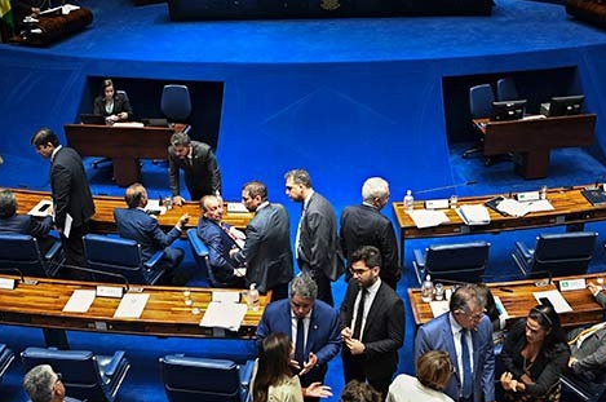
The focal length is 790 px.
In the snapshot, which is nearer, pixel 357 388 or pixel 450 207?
pixel 357 388

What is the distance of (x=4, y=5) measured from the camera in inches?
519

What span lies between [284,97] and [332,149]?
3.20 feet

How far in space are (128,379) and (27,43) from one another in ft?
24.3

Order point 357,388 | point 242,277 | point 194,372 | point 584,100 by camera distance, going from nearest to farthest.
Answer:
1. point 357,388
2. point 194,372
3. point 242,277
4. point 584,100

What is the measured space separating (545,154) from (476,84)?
168cm

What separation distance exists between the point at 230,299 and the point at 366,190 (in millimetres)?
1426

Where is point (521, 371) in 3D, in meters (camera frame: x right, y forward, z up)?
(1.46, 5.22, -1.14)

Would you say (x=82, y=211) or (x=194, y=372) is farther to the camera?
(x=82, y=211)

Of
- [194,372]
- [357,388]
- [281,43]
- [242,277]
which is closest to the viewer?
[357,388]

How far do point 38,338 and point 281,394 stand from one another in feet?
13.0

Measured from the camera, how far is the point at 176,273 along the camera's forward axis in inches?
323

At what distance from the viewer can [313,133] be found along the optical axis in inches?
405

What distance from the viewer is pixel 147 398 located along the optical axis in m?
6.53

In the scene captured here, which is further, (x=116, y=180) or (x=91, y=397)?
(x=116, y=180)

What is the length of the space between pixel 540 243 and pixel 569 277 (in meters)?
0.46

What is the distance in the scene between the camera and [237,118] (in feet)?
34.4

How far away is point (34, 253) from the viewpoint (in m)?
7.26

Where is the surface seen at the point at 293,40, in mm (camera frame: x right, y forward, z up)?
(-137, 12440, 2533)

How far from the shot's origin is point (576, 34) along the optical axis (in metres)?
12.5

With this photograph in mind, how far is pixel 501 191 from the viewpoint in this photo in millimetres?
9841

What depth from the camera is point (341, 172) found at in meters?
10.0

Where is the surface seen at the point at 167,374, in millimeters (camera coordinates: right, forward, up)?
(-911, 5422, -1169)
